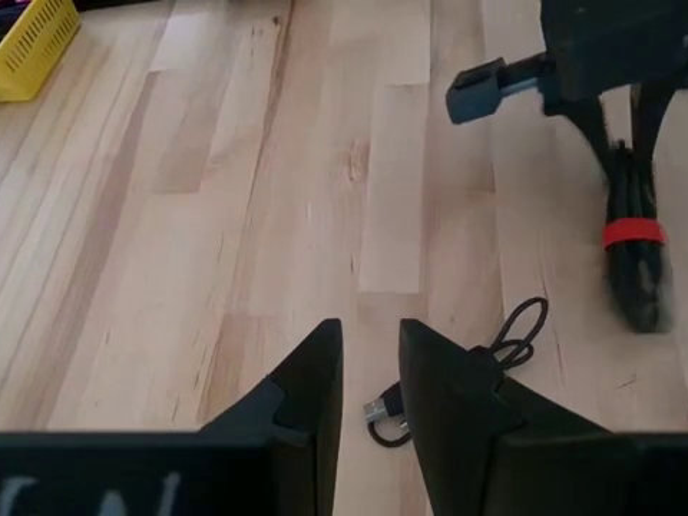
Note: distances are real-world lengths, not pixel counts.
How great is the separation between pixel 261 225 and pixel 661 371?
0.271 metres

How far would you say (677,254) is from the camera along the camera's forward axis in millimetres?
290

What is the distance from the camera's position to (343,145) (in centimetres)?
37.4

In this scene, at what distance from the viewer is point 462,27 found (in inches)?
16.26

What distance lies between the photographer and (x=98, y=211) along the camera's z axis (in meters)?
0.386

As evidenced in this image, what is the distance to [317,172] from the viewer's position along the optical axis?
365 mm

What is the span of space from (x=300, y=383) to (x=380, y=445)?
0.215 m

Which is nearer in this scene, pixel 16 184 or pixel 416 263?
pixel 416 263

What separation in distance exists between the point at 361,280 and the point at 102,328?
193 millimetres

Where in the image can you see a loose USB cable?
(499, 344)

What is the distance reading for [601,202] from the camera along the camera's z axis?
314mm

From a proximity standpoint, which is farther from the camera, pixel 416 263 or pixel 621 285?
pixel 416 263

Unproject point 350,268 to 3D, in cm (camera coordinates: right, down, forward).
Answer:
(0.4, 0.7, 32.3)

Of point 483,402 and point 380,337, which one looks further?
point 380,337

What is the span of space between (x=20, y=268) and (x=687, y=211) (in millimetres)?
494

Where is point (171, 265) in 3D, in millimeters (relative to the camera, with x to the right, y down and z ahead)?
(-131, 6, 348)

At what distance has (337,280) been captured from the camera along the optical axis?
320 mm

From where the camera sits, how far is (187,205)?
372 millimetres
